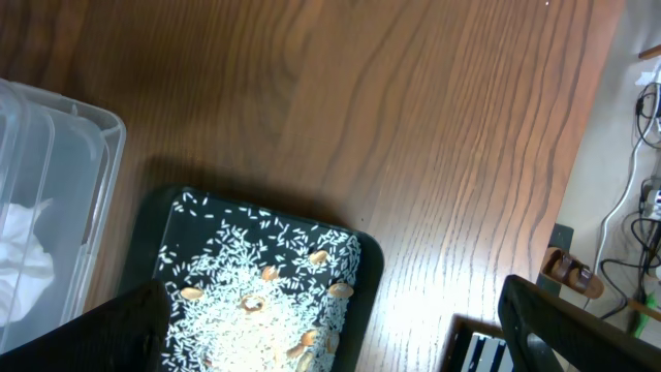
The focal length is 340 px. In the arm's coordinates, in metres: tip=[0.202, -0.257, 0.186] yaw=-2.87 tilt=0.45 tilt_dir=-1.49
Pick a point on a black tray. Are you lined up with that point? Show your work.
Black tray: at (140, 270)
Spot straight below the gripper: (307, 227)
Gap right in the image ≈ -0.138 m
Gap up in the image ≈ -0.036 m
Image right, in the arm's axes = (cos(yaw), sin(yaw)) = (cos(-2.87), sin(-2.87)) = (-0.963, -0.268)
Image up, in the arm's axes = (-sin(yaw), cos(yaw)) = (0.268, -0.963)
Move = gap right * image right + gap up * image up = -0.138 * (-0.963, -0.268) + (-0.036) * (0.268, -0.963) = (0.123, 0.072) m
New position = tip + move = (0.202, -0.257) + (0.123, 0.072) = (0.325, -0.185) m
Distance to move = sqrt(0.123^2 + 0.072^2) = 0.143 m
Lined up (within 0.02 m)? 0.143 >= 0.02, so no
